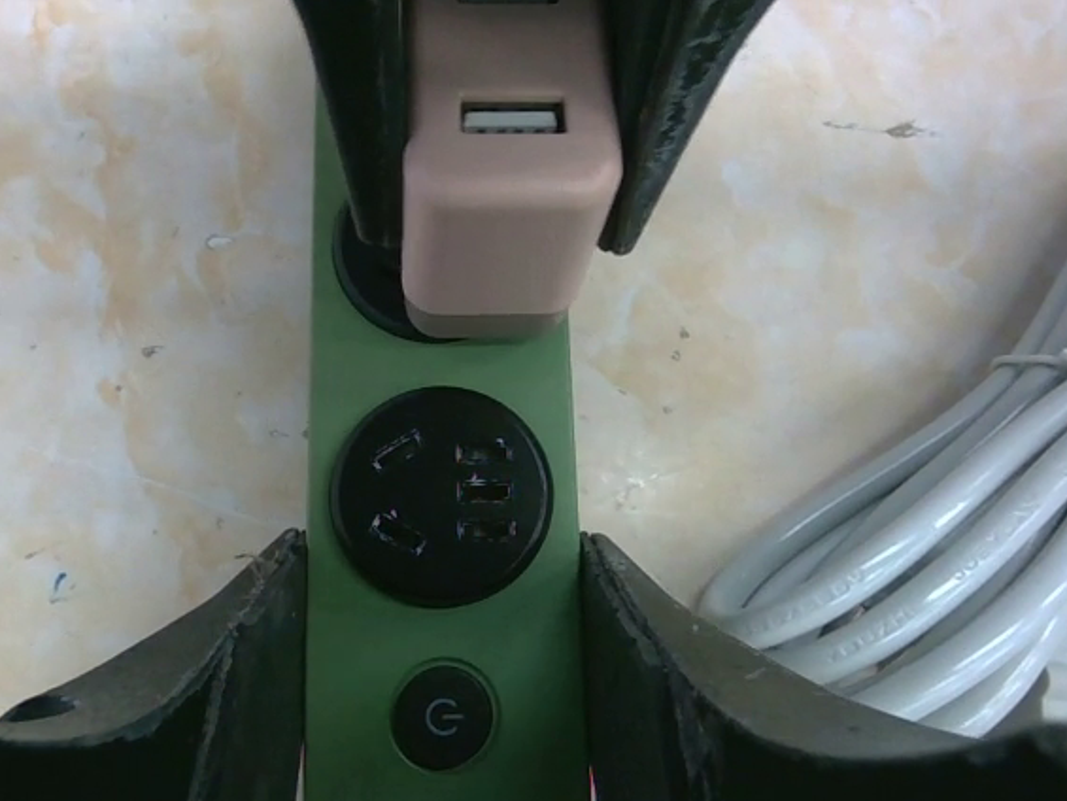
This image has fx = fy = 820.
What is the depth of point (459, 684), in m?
0.12
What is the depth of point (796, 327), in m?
0.18
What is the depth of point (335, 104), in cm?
9.0
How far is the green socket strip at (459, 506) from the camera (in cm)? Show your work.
Actual size ≈ 4.3 cm
Endpoints: (308, 506), (575, 506)
Apparent size = 575 - 308 = 267 px
Depth = focal length · actual size / apparent size = 820 · 4.3 / 267 = 13.2 cm
